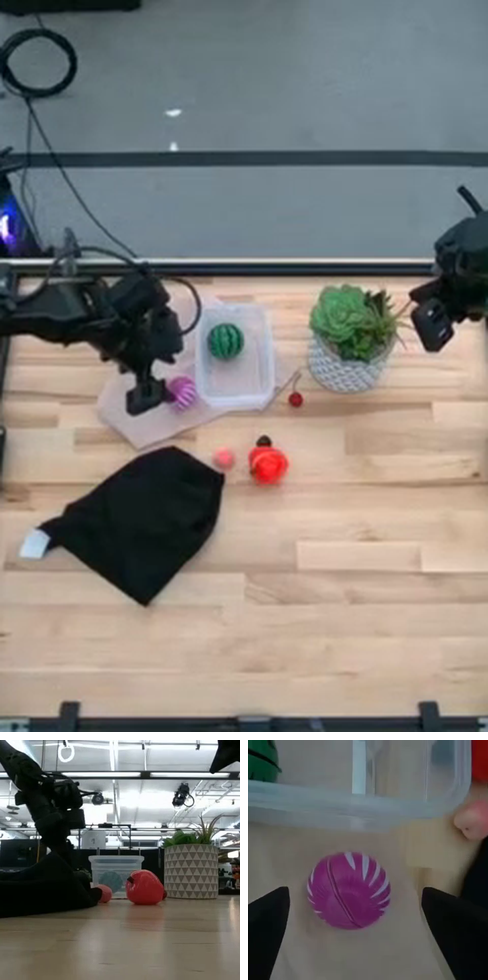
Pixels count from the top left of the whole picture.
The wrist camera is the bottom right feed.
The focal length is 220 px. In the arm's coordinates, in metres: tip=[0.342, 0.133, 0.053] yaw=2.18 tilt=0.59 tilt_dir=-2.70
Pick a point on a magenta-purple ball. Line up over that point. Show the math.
Magenta-purple ball: pixel (349, 890)
Going straight down, the gripper lands at: (349, 901)
Error right in the image ≈ 0.000 m
Error up in the image ≈ 0.007 m
Image right, in the arm's axes = (cos(yaw), sin(yaw)) = (cos(2.18), sin(2.18)) = (-0.572, 0.820)
Image up, in the arm's axes = (-sin(yaw), cos(yaw)) = (-0.820, -0.572)
Move = error right × image right + error up × image up = 0.000 × (-0.572, 0.820) + 0.007 × (-0.820, -0.572) = (-0.006, -0.004) m
New position = tip + move = (0.342, 0.133) + (-0.006, -0.004) = (0.336, 0.129) m
Distance to move = √((-0.006)² + (-0.004)²) = 0.007 m
Lined up to begin with (within 0.02 m)? 0.007 < 0.02, so yes
